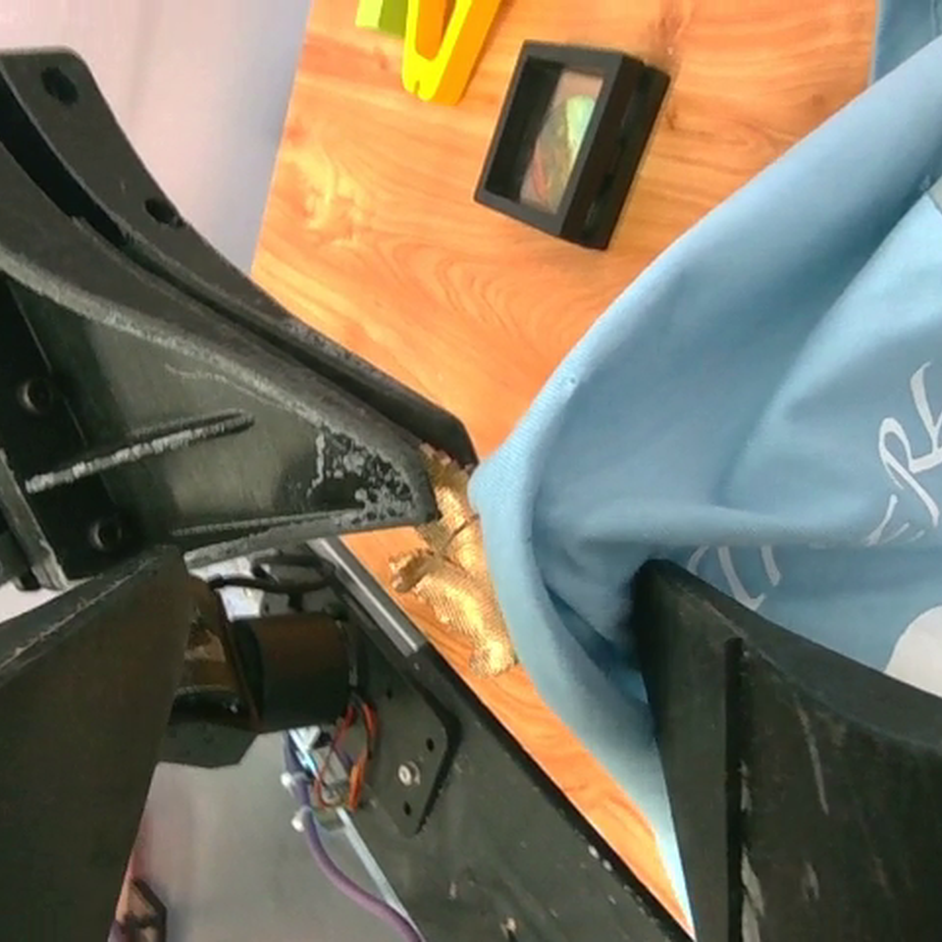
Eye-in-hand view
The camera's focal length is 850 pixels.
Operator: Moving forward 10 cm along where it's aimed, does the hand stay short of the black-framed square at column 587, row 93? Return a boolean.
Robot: true
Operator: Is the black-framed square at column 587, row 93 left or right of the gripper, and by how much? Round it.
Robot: Roughly 6 cm right for the black-framed square at column 587, row 93.
